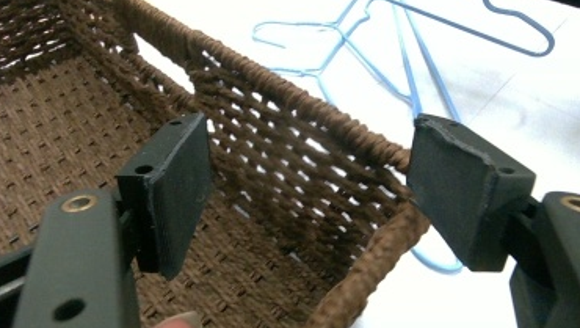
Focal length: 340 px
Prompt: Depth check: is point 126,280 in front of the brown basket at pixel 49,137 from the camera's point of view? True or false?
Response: True

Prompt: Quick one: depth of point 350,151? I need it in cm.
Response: 13.8 cm

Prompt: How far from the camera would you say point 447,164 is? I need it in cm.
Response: 9.1 cm

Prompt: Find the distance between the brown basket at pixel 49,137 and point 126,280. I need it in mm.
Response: 276 mm

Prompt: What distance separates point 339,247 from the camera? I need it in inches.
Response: 7.0 in

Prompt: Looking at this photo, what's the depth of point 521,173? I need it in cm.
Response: 7.5 cm

